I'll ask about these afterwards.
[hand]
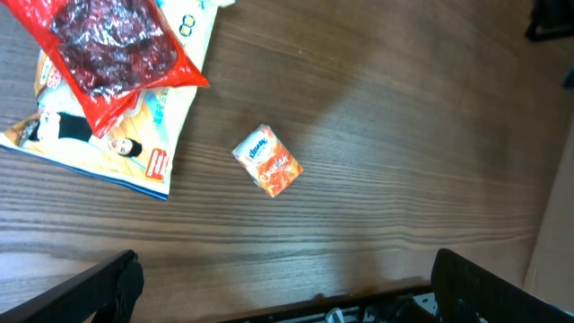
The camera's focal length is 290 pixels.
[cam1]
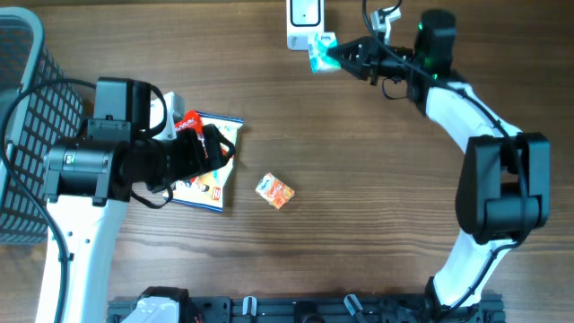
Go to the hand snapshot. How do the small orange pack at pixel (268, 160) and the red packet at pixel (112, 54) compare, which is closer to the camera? red packet
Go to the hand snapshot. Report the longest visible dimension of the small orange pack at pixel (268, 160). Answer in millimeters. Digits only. 75
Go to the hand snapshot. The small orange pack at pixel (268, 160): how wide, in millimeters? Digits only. 51
